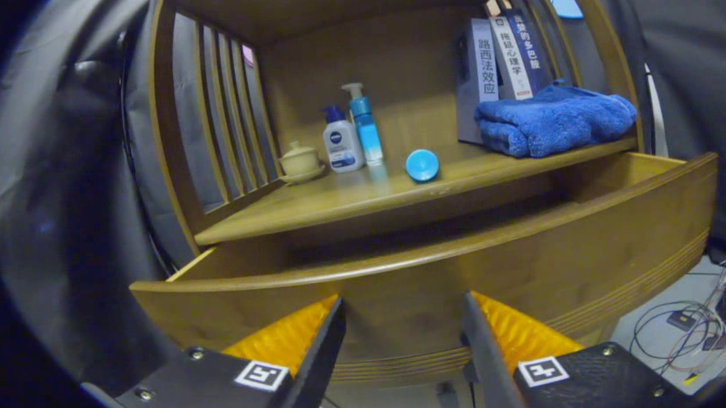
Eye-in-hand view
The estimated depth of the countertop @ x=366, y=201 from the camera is 25.8 cm.
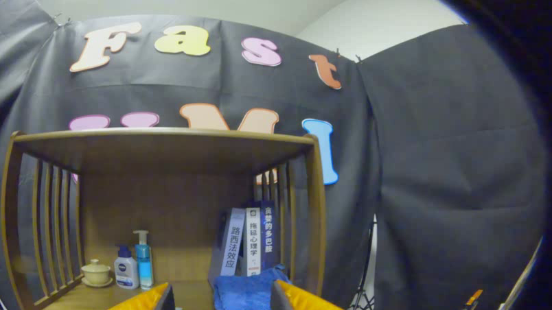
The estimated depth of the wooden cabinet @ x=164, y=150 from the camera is 39.5 cm.
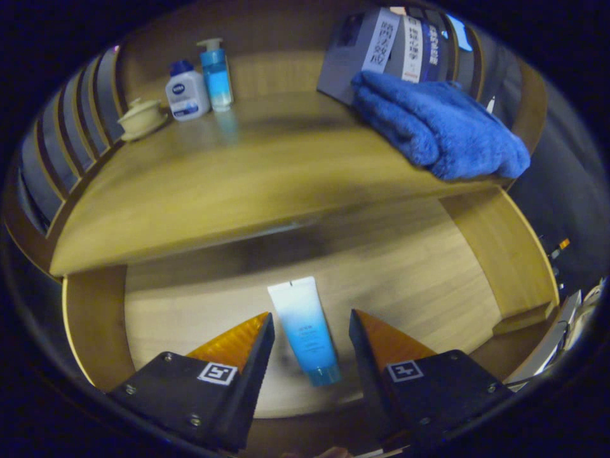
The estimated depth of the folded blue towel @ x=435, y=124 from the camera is 11.4 cm.
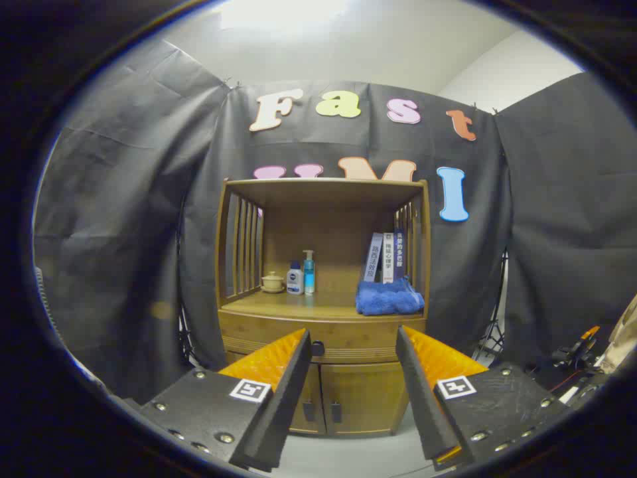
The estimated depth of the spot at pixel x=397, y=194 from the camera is 61.8 cm.
